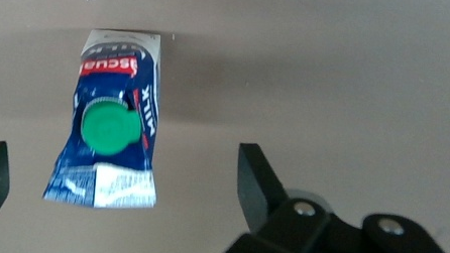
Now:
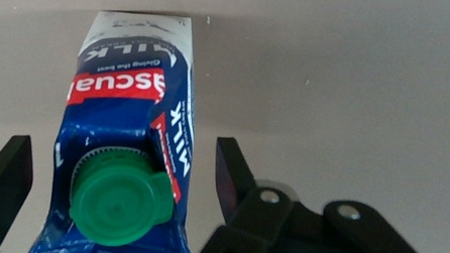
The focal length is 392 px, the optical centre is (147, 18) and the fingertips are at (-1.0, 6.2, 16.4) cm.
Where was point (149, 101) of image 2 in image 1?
[128, 75]
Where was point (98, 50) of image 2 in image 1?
[96, 49]
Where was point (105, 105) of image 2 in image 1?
[102, 76]
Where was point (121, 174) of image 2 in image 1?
[111, 110]
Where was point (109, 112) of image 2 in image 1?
[104, 79]
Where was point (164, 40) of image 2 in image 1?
[139, 45]
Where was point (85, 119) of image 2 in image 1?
[90, 82]
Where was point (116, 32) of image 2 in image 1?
[106, 40]
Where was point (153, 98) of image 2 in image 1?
[130, 73]
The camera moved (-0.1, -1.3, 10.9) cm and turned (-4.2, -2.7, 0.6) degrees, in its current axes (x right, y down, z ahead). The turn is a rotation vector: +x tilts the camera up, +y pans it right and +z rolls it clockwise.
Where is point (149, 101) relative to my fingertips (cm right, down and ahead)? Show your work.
In image 1: (128, 75)
Lens distortion: small
Corrected for the turn = (128, 75) rotated by (4.2, 2.7, -0.6) degrees = (147, 46)
Disparity in y = 46 - 101 = -55 px
Pixels from centre = 46 - 18 = 28 px
Depth = (focal length * move down - pixels from centre * move ahead) / disparity = (392 * (-1.3) - 28 * 10.9) / (-55) = (-509.6 - 305.2) / (-55) = -814.8 / (-55) = 14.8 cm
Right of the camera = (x - centre x) * depth / focal length = (149 - 147) * 14.8 / 392 = 0.1 cm
Down from the camera = (y - centre y) * depth / focal length = (101 - 18) * 14.8 / 392 = 3.1 cm
Offset = (right, down, depth) - fingertips = (0.1, 3.1, 14.8) - (-1.0, 6.2, 16.4) = (1.1, -3.1, -1.6) cm
Would closing now pinch that exact spot? no
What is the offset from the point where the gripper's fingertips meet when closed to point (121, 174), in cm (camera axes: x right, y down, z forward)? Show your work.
In image 1: (111, 110)
Lens distortion: small
Corrected for the turn = (111, 110) rotated by (4.2, 2.7, -0.6) degrees = (131, 80)
Disparity in y = 80 - 174 = -94 px
Pixels from centre = 80 - 18 = 62 px
Depth = (focal length * move down - pixels from centre * move ahead) / disparity = (392 * (-1.3) - 62 * 10.9) / (-94) = (-509.6 - 675.8) / (-94) = -1185.4 / (-94) = 12.6 cm
Right of the camera = (x - centre x) * depth / focal length = (121 - 147) * 12.6 / 392 = -0.8 cm
Down from the camera = (y - centre y) * depth / focal length = (174 - 18) * 12.6 / 392 = 5.0 cm
Offset = (right, down, depth) - fingertips = (-0.8, 5.0, 12.6) - (-1.0, 6.2, 16.4) = (0.2, -1.2, -3.8) cm
Would closing now pinch that exact spot? maybe
